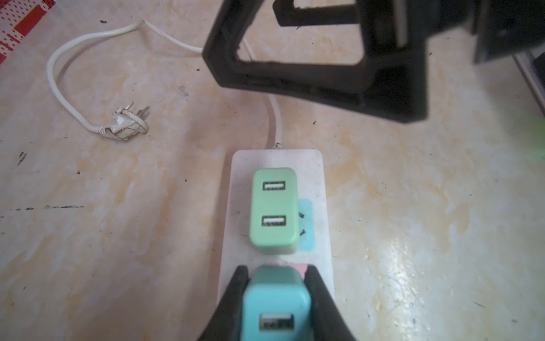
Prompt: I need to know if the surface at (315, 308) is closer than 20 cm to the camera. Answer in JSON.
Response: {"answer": true}

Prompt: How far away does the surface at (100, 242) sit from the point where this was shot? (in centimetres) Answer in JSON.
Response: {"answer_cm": 17.5}

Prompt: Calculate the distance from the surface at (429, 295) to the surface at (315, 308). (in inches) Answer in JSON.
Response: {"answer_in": 5.3}

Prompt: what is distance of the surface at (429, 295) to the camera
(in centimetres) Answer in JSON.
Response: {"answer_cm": 14.4}

